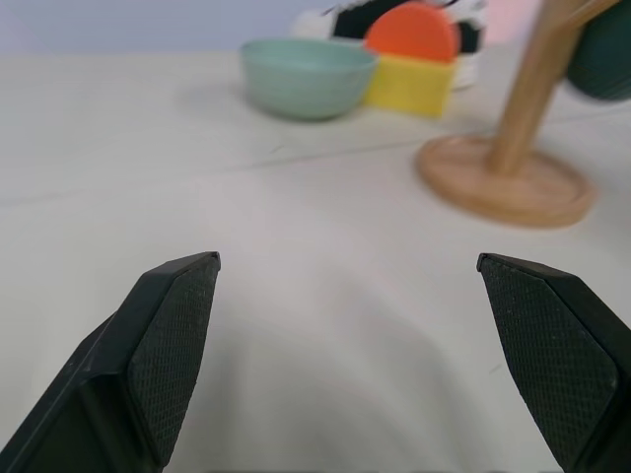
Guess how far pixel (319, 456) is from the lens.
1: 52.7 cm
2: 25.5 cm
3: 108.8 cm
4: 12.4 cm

4: 12.4 cm

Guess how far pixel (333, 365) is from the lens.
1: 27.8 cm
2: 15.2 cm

2: 15.2 cm

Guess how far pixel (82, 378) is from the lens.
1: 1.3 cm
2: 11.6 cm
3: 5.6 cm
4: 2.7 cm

3: 5.6 cm

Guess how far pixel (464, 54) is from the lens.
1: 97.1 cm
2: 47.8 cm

2: 47.8 cm

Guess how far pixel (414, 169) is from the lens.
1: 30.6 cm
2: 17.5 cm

1: 30.6 cm

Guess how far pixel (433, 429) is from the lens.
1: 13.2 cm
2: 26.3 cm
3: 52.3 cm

1: 13.2 cm

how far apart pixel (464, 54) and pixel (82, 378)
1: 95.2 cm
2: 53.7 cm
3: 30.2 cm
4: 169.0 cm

2: 53.7 cm

